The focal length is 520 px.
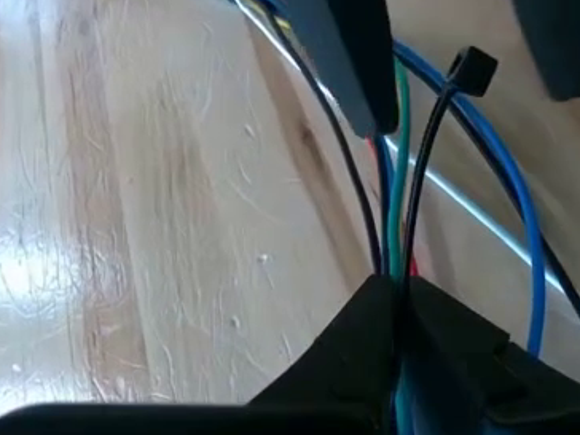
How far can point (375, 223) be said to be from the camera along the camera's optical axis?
145mm

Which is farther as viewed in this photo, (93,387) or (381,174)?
(93,387)

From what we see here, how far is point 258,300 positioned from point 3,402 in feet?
0.437

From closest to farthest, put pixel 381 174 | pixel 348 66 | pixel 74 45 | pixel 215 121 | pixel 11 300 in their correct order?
1. pixel 348 66
2. pixel 381 174
3. pixel 215 121
4. pixel 11 300
5. pixel 74 45

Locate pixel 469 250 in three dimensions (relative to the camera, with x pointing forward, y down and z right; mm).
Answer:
(126, 8, 45)

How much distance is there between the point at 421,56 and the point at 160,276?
118 mm

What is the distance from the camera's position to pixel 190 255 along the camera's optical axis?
18.6 cm

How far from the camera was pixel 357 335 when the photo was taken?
7.5cm

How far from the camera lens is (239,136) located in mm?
191

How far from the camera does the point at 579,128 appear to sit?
0.389 feet

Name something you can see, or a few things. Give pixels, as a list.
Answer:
- black zip tie (472, 72)

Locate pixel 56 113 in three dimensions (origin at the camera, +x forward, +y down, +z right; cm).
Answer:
(28.1, -5.4, -12.1)

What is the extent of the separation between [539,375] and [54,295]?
21.0cm

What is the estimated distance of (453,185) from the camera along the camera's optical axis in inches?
5.28

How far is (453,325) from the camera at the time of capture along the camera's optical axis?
0.077 m

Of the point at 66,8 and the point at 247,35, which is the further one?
the point at 66,8

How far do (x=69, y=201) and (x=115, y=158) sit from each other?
0.032 m

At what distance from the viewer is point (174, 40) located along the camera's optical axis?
238 mm
